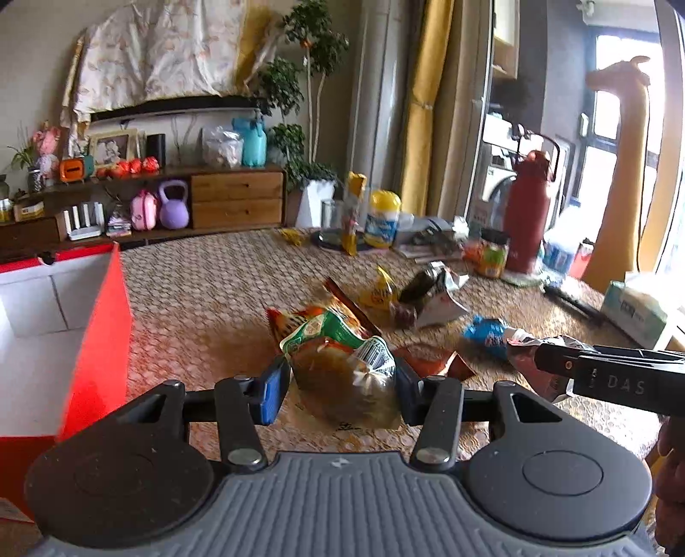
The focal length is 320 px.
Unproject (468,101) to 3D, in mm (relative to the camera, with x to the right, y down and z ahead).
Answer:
(673, -969, 1386)

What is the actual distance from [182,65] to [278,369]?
184.8 centimetres

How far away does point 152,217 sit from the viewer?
4.815ft

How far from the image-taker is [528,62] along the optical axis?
5.325 ft

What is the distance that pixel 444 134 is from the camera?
4.985ft

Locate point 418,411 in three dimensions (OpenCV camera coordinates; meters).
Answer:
(0.026, 0.042, 0.100)

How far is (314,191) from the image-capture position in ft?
5.53

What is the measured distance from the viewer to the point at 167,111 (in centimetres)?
141.6

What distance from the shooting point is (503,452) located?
0.186 ft

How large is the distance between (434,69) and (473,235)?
1.25 m

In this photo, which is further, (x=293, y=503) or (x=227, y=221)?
(x=227, y=221)

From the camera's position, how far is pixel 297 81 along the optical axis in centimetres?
150.0

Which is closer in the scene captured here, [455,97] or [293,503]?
[293,503]

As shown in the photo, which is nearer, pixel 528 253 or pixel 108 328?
pixel 108 328

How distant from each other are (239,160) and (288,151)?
0.30m

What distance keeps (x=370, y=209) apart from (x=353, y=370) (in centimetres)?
51.7

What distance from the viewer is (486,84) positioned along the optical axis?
1.29 m

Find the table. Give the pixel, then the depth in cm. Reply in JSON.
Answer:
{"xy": [223, 291], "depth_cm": 43.6}
